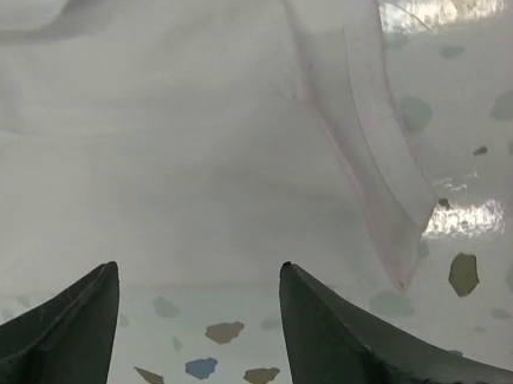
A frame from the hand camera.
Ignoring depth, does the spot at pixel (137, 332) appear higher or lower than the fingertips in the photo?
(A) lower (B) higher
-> A
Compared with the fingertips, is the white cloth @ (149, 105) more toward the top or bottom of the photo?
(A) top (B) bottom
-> A
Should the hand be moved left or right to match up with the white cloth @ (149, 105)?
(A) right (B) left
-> B
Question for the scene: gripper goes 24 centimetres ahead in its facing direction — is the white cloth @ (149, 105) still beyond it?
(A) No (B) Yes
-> A
